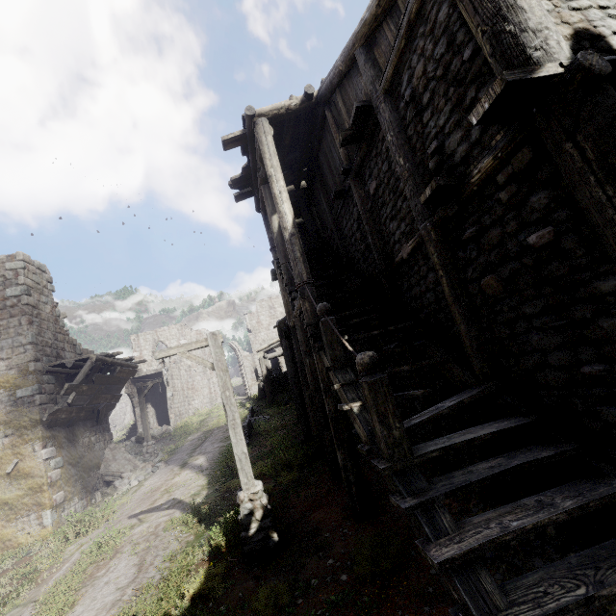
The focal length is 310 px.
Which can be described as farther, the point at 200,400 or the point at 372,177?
the point at 200,400

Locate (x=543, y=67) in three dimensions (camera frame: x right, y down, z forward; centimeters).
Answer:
(213, -217, 278)

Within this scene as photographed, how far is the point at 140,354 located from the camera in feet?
117

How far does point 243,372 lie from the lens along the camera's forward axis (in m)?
36.6

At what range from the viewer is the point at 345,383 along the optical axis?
202 inches

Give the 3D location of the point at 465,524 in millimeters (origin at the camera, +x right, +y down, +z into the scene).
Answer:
(1582, 2172, 3096)

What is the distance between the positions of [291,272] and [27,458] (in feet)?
39.5

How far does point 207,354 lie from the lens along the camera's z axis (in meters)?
36.5

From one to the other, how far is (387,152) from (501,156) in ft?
10.6

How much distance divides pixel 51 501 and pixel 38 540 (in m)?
1.17

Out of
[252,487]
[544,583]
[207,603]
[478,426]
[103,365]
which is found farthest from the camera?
[103,365]

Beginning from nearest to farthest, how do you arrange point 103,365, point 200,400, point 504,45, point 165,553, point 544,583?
point 544,583 < point 504,45 < point 165,553 < point 103,365 < point 200,400

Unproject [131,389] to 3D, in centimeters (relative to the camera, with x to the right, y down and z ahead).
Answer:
(-1684, 776, 2938)

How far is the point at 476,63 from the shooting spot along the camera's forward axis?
12.5ft

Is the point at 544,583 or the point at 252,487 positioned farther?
the point at 252,487

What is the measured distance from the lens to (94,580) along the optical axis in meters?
7.05

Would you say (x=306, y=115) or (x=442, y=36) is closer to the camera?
(x=442, y=36)

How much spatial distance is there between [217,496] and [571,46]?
13.0 meters

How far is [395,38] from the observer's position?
5.15m

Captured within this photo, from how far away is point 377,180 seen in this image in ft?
23.4

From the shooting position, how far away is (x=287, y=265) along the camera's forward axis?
10039 mm

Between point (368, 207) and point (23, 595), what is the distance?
12.7 metres

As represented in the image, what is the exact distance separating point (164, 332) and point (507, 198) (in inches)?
1505
